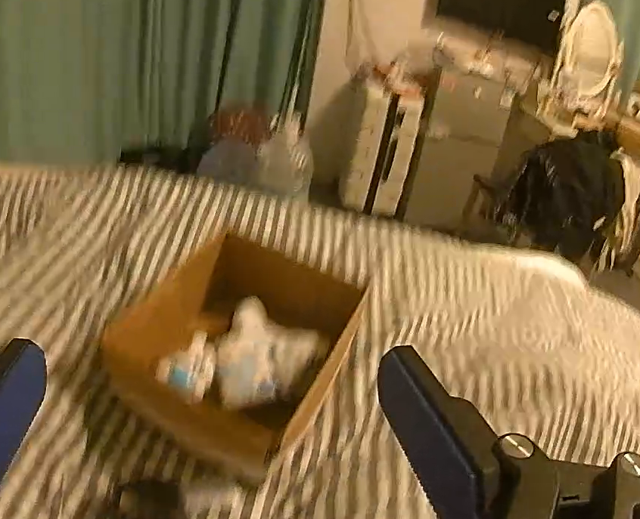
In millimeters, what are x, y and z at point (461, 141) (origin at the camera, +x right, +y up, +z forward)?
(679, 528, 2079)

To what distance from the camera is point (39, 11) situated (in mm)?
1084

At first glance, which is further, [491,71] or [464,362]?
[491,71]

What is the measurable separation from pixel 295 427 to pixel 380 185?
1877 mm

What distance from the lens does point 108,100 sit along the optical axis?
1849 mm

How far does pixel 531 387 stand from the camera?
19.07 inches

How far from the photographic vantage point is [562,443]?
0.458 metres

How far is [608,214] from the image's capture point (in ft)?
4.456

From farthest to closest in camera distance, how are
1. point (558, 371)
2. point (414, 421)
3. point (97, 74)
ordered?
point (97, 74) > point (558, 371) > point (414, 421)

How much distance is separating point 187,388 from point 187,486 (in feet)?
0.320

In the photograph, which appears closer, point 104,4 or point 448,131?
point 104,4

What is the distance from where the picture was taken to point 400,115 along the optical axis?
1.967 meters

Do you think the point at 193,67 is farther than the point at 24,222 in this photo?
Yes

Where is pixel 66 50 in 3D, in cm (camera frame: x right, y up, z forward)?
(-85.6, 73.3, 133.2)

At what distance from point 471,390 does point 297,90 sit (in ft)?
7.076

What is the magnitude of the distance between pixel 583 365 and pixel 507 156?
1.904 meters

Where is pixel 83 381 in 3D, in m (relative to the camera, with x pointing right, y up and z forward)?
(-0.228, -0.127, 0.410)

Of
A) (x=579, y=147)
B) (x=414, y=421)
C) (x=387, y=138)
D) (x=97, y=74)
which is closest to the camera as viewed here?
(x=414, y=421)

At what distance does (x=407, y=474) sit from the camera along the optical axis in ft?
1.267

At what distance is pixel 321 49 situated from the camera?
87.43 inches

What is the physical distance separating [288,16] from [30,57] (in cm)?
142.9

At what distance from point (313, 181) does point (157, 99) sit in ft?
3.147

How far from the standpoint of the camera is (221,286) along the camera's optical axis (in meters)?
0.577
